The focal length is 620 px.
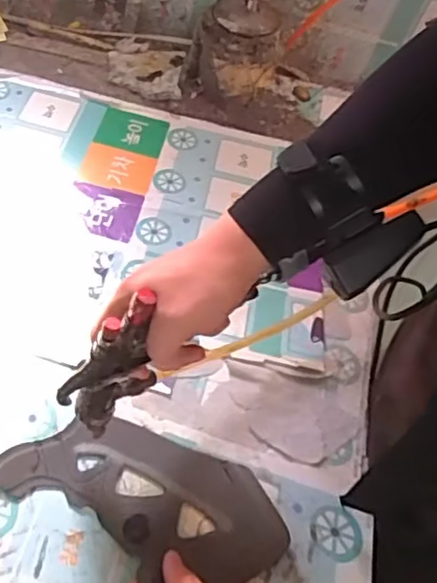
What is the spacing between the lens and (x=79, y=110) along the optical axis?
779mm

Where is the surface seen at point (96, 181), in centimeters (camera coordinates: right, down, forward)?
(-14.7, -13.3, 71.9)

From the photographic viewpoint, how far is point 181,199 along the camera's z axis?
0.73 metres

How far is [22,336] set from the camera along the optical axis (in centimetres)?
58.5

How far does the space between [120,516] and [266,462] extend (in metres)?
0.13

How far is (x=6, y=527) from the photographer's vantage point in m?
0.49

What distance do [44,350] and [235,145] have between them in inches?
14.79

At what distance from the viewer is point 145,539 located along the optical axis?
507mm

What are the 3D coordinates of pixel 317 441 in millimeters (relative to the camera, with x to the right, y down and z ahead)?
(81, 126, 592)

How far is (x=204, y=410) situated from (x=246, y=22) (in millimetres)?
481

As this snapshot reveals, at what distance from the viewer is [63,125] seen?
2.491 feet

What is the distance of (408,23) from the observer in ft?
2.83

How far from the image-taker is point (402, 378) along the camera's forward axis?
1.635ft

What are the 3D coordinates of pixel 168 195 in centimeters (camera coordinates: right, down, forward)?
(-6.1, -11.7, 72.7)

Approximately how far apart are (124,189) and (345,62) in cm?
41.6

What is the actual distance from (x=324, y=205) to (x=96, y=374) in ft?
0.63

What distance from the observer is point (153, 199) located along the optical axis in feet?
2.35
